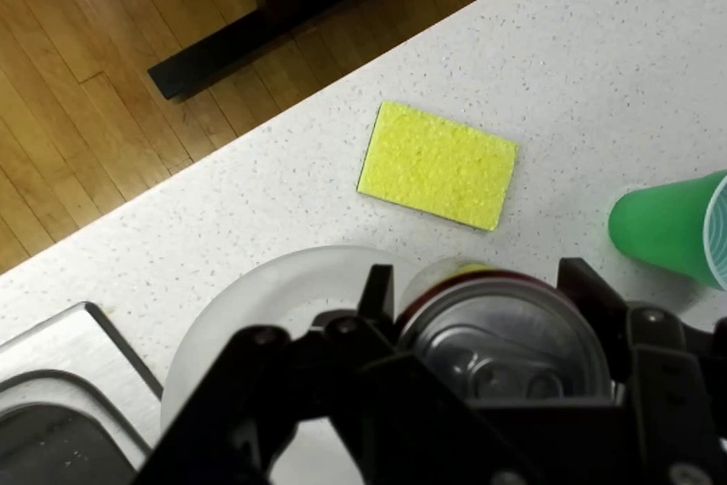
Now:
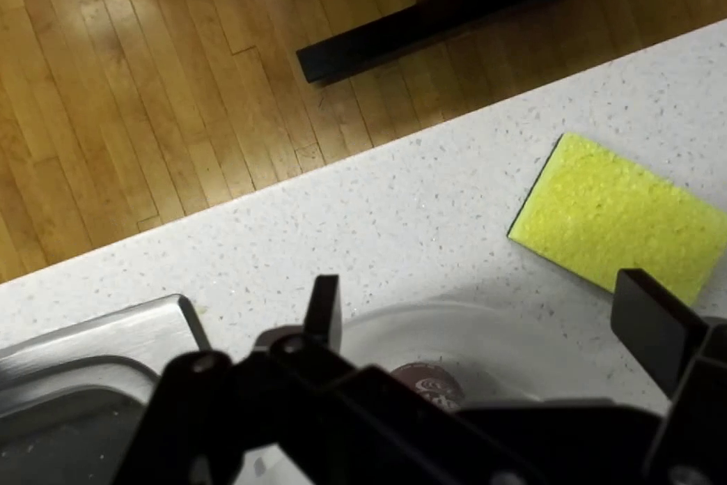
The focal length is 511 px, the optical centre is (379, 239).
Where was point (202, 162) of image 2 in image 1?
[72, 199]
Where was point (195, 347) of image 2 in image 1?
[111, 344]
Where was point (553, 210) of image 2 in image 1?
[385, 163]
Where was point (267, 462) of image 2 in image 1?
hidden
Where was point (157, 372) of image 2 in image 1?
[83, 373]
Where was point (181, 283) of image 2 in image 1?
[84, 292]
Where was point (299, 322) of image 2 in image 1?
[201, 299]
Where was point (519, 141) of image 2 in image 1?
[350, 115]
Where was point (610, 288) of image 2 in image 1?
[441, 213]
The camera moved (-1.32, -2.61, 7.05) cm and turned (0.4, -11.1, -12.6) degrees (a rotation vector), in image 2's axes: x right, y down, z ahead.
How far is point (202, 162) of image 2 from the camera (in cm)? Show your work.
In image 1: (72, 199)
Lens distortion: small
With the camera's turn undone = (72, 199) rotated by (-0.4, 11.1, 12.6) degrees = (207, 156)
Parallax in y = 156 - 162 = -6 px, too small to triangulate
Estimated depth: about 117.8 cm
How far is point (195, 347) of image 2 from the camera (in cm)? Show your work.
In image 1: (111, 344)
Lens distortion: small
With the camera's turn undone = (111, 344) rotated by (-0.4, 11.1, 12.6) degrees = (211, 293)
Parallax in y = 293 - 347 = -54 px
Pixels from centre = 293 - 239 = 54 px
Depth = (focal length * move down - pixels from centre * move ahead) / parallax = (511 * (-2.61) - 54 * 7.05) / (-54) = (-1333.71 - 380.7) / (-54) = -1714.41 / (-54) = 31.7 cm
